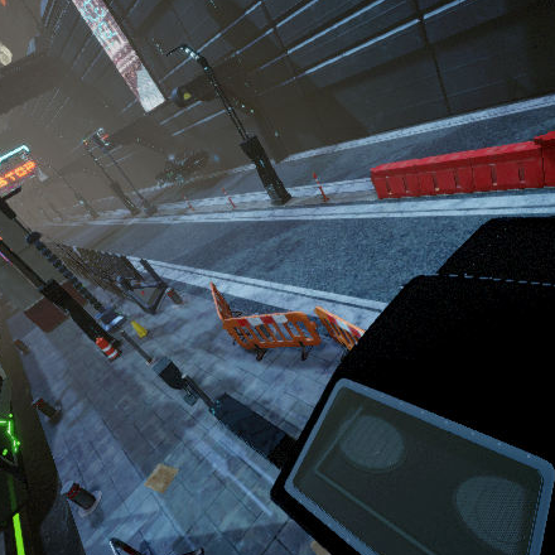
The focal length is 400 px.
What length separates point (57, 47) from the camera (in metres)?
31.4

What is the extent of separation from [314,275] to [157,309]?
5.68 meters

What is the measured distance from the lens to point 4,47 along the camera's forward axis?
74.2 m

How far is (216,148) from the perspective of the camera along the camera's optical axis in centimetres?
2554

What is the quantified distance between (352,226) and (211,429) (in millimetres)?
6205

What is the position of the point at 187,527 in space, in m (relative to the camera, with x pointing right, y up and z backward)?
(-1.24, -3.50, -5.54)

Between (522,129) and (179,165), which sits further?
(179,165)

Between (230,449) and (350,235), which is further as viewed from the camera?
(350,235)

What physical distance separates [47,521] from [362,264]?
346 inches

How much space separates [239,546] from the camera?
4898mm

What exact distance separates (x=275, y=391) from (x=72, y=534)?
4.78 m

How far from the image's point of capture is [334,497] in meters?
2.74

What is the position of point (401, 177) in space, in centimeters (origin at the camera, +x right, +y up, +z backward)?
(315, 249, -1008)

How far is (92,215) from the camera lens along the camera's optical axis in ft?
127

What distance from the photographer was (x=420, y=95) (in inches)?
543

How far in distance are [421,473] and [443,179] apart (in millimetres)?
8075

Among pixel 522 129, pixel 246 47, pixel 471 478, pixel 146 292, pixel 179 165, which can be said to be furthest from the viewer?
pixel 179 165

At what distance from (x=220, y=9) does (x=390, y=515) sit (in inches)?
797

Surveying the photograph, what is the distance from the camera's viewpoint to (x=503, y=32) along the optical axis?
35.8 ft

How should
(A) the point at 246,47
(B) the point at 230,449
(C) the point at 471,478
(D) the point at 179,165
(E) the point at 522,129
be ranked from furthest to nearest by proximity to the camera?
(D) the point at 179,165, (A) the point at 246,47, (E) the point at 522,129, (B) the point at 230,449, (C) the point at 471,478

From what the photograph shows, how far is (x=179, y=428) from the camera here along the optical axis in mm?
7428

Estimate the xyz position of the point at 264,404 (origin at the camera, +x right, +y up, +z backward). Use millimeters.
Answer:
(-207, -2166, -6770)

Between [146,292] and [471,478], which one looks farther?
[146,292]
